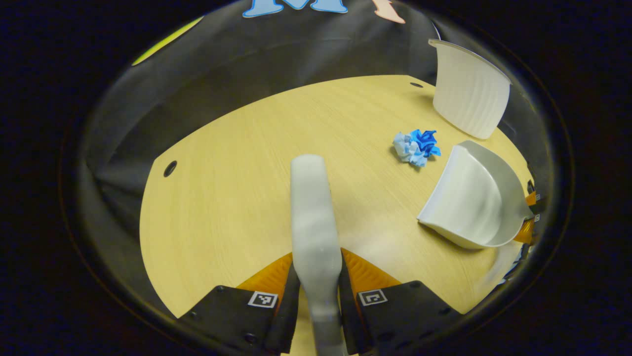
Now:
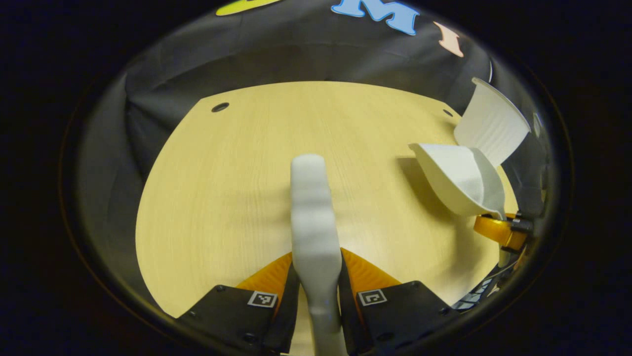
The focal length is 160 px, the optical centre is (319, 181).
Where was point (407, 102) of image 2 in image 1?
[369, 87]
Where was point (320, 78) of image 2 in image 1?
[262, 94]
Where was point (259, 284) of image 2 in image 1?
on the gripper
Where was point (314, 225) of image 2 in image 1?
moved
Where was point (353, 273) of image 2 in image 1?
on the gripper
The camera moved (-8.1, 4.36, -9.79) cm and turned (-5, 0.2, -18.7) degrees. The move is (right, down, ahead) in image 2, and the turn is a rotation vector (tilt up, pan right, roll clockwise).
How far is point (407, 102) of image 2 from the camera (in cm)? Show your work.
Match in image 1: (369, 87)
Lens distortion: too large to triangulate
Depth by eye ≈ 52.3 cm
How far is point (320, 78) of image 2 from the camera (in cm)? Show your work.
Match in image 1: (262, 94)
Lens distortion: too large to triangulate
Depth by eye ≈ 54.2 cm
